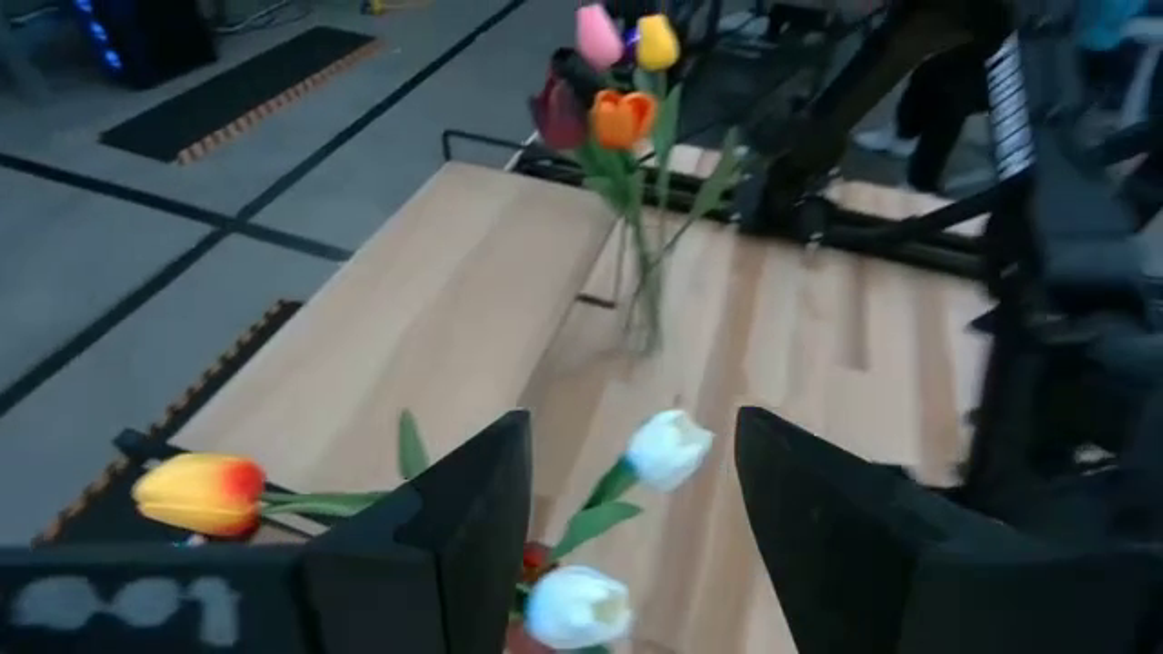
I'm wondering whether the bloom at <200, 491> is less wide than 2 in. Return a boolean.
True
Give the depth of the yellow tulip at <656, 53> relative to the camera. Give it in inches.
20.2 in
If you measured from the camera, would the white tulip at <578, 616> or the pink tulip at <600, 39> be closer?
The white tulip
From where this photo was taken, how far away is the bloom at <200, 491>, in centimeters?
23.4 cm
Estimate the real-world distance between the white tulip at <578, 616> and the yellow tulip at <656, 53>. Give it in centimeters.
46.1 cm
